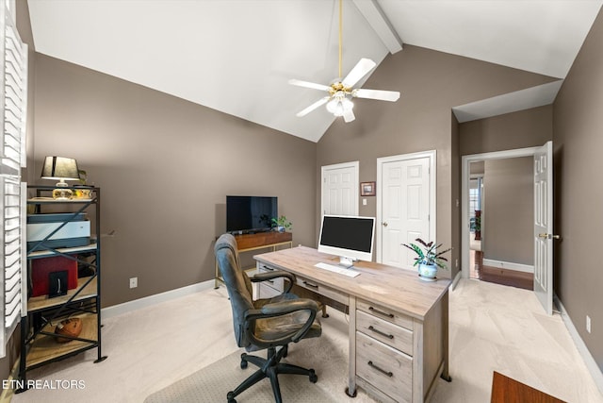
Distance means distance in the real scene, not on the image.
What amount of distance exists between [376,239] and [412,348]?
2983 millimetres

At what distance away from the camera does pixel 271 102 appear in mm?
3738

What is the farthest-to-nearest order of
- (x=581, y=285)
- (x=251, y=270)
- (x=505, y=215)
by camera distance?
(x=505, y=215) → (x=251, y=270) → (x=581, y=285)

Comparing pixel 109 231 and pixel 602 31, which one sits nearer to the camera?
pixel 602 31

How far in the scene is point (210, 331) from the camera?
2322 mm

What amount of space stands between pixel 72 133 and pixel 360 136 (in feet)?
13.2

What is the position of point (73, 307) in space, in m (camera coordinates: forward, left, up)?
(2.19, 2.17, -1.00)

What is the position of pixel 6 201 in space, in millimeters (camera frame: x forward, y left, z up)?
(1149, 1473, 0)

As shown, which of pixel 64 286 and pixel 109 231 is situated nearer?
pixel 64 286

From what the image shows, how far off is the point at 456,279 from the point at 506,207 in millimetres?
2175

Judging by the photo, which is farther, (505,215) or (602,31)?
(505,215)

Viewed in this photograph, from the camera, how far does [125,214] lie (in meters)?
2.68

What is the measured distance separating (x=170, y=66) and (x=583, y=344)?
4896 millimetres

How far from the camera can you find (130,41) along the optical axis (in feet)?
7.82

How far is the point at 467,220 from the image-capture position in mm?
3959

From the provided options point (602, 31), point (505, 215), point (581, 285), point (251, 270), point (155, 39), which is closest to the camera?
point (602, 31)

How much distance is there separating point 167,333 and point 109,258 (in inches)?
43.1

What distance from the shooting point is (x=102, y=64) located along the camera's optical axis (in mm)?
2445

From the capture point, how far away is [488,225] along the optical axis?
4805mm

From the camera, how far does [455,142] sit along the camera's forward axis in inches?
140

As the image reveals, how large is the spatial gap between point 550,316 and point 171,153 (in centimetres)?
493

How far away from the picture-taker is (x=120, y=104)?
2.62 metres

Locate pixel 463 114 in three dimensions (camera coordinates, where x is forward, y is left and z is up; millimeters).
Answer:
(3572, -2504, 1343)
